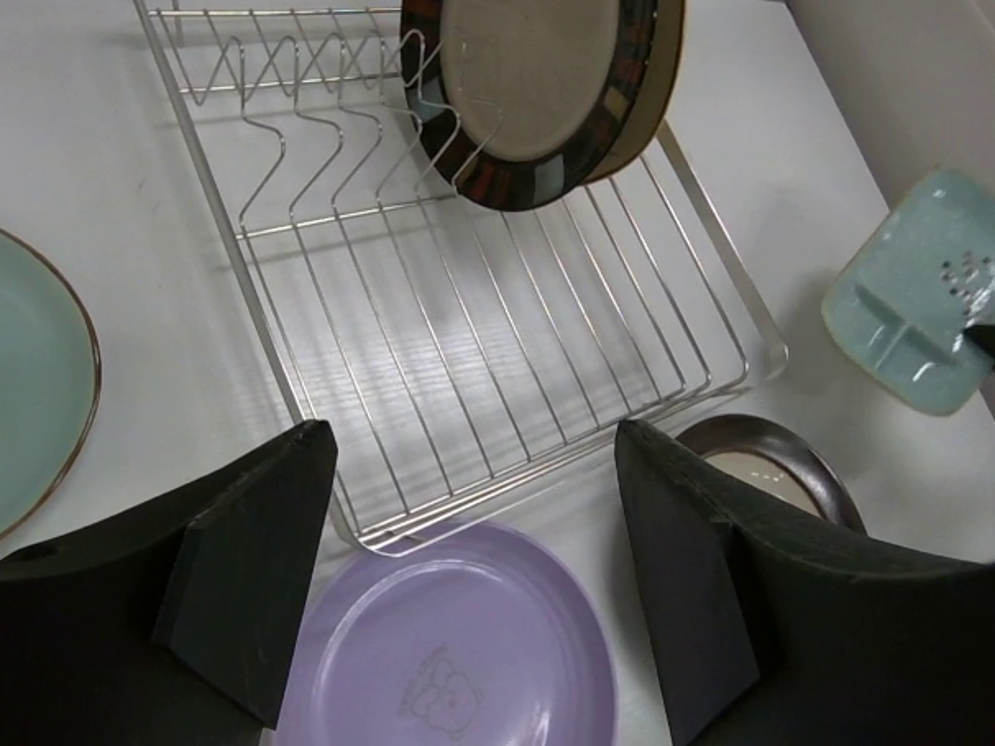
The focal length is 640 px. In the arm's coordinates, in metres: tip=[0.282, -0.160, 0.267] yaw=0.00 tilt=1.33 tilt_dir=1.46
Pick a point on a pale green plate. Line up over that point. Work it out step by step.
Pale green plate: pixel (35, 372)
Going straight down, the gripper lands at: (318, 556)
Gap right in the picture ≈ -0.156 m
Gap up in the picture ≈ 0.086 m
Picture right, in the arm's axes = (cos(yaw), sin(yaw)) = (cos(0.00), sin(0.00)) = (1.000, 0.000)
Picture up, in the arm's axes = (-sin(yaw), cos(yaw)) = (0.000, 1.000)
Move = gap right * picture right + gap up * picture up = -0.156 * (1.000, 0.000) + 0.086 * (0.000, 1.000) = (-0.156, 0.086) m
New position = tip + move = (0.282, -0.160) + (-0.156, 0.086) = (0.126, -0.074) m
Distance to move = sqrt((-0.156)^2 + 0.086^2) = 0.178 m
Lined up to begin with (within 0.02 m)? 0.178 >= 0.02, so no
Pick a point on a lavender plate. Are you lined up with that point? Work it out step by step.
Lavender plate: pixel (465, 640)
Going straight down, the gripper lands at: (318, 556)
Gap right in the picture ≈ 0.089 m
Gap up in the picture ≈ -0.044 m
Picture right, in the arm's axes = (cos(yaw), sin(yaw)) = (cos(0.00), sin(0.00)) = (1.000, 0.000)
Picture up, in the arm's axes = (-sin(yaw), cos(yaw)) = (0.000, 1.000)
Move = gap right * picture right + gap up * picture up = 0.089 * (1.000, 0.000) + (-0.044) * (0.000, 1.000) = (0.089, -0.044) m
New position = tip + move = (0.282, -0.160) + (0.089, -0.044) = (0.371, -0.204) m
Distance to move = sqrt(0.089^2 + (-0.044)^2) = 0.099 m
Lined up (within 0.02 m)? 0.099 >= 0.02, so no
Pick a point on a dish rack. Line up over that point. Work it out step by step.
Dish rack: pixel (472, 344)
Going straight down, the gripper lands at: (318, 556)
Gap right in the picture ≈ 0.090 m
Gap up in the picture ≈ 0.147 m
Picture right, in the arm's axes = (cos(yaw), sin(yaw)) = (cos(0.00), sin(0.00)) = (1.000, 0.000)
Picture up, in the arm's axes = (-sin(yaw), cos(yaw)) = (0.000, 1.000)
Move = gap right * picture right + gap up * picture up = 0.090 * (1.000, 0.000) + 0.147 * (0.000, 1.000) = (0.090, 0.147) m
New position = tip + move = (0.282, -0.160) + (0.090, 0.147) = (0.372, -0.013) m
Distance to move = sqrt(0.090^2 + 0.147^2) = 0.172 m
Lined up to begin with (within 0.02 m)? 0.172 >= 0.02, so no
